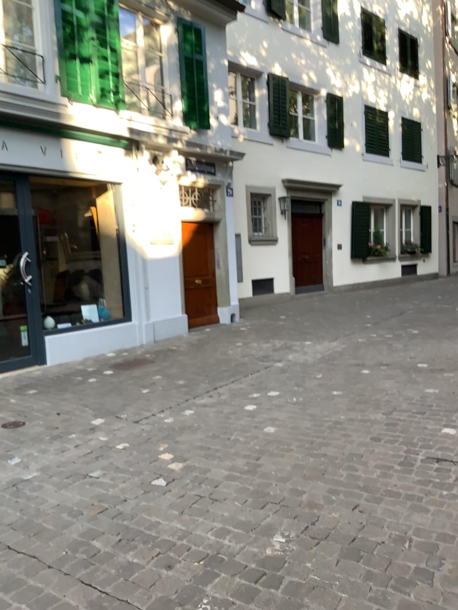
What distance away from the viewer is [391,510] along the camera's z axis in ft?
8.20

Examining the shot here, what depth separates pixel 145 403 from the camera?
4.86 metres

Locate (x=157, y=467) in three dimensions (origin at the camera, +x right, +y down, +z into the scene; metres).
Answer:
(-0.45, 1.07, 3.26)

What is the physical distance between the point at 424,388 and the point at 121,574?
10.5ft

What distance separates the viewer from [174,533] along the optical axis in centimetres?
243

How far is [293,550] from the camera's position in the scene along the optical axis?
2.22 meters

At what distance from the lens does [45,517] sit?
2697mm

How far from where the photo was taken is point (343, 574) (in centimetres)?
203

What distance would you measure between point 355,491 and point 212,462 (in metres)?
0.95

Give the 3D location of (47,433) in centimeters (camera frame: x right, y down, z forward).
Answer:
(-143, 108, 407)

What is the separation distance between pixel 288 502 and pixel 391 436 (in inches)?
45.2

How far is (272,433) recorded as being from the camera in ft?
12.2

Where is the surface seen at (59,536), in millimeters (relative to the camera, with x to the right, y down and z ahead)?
(-820, 1160, 2494)

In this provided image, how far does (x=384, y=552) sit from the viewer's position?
2148 mm

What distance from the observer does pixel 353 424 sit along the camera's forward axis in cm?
378
